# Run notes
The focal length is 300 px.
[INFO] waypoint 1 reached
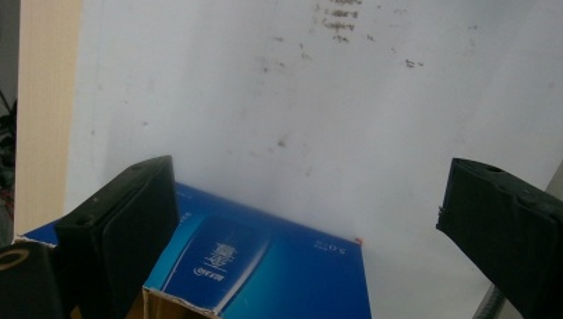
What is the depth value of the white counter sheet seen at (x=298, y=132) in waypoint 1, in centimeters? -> 31.3
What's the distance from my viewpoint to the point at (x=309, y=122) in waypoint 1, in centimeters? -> 30.9
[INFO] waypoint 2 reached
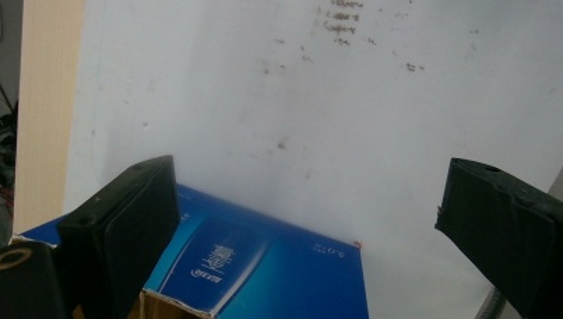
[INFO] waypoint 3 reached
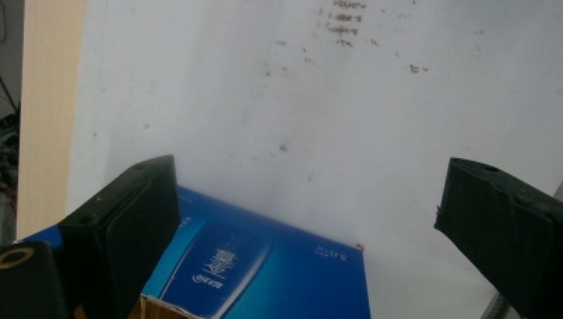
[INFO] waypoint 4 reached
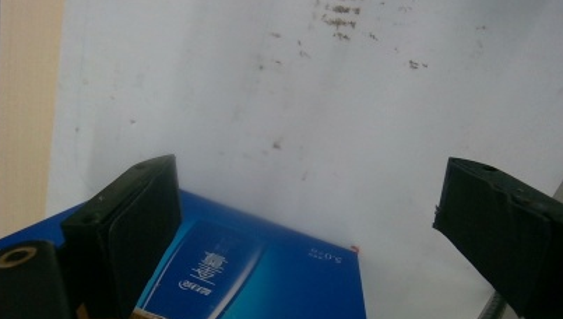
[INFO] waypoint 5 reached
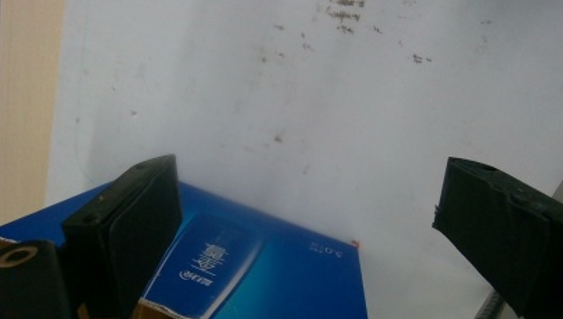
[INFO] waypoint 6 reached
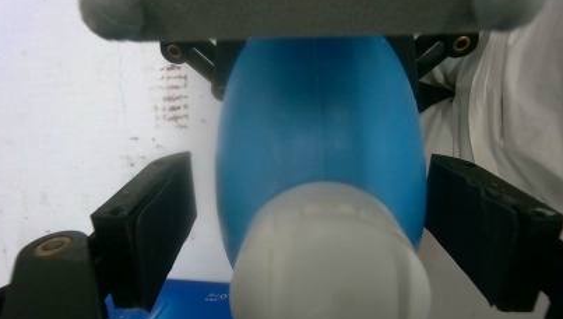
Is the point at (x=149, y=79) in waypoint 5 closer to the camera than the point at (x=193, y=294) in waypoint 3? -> no
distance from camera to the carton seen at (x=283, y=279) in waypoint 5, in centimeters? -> 22.9
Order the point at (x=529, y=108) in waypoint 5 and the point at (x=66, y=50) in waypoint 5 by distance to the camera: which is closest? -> point at (x=529, y=108) in waypoint 5
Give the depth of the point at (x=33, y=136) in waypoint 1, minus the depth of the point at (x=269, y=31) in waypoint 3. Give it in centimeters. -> 8.7
